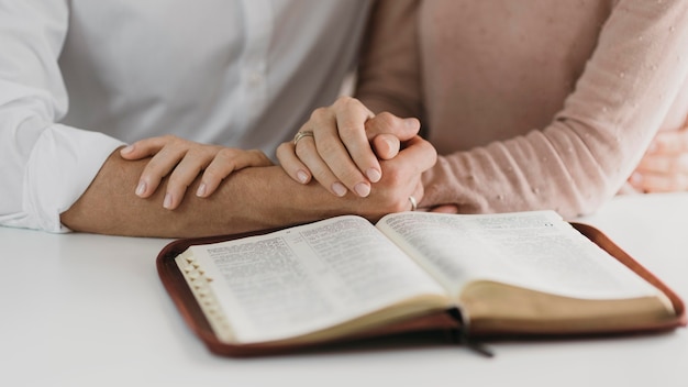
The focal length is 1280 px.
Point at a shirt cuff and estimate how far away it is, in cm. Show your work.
Location: (60, 173)
Opposite edges: (25, 227), (89, 131)
Size in pixels = sqrt((89 - 25)^2 + (227 - 131)^2) = 115 px
Real size ≈ 9.4 cm
Depth = focal length * real size / size in pixels = 1280 * 9.4 / 115 = 104.6 cm
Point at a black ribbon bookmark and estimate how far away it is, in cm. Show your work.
Location: (464, 334)
Opposite edges: (447, 310), (485, 356)
Size in pixels = sqrt((485 - 447)^2 + (356 - 310)^2) = 60 px
Real size ≈ 3.8 cm
Depth = focal length * real size / size in pixels = 1280 * 3.8 / 60 = 81.1 cm
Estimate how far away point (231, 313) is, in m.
0.840
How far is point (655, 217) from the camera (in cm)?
110.2
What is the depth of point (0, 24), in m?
1.124
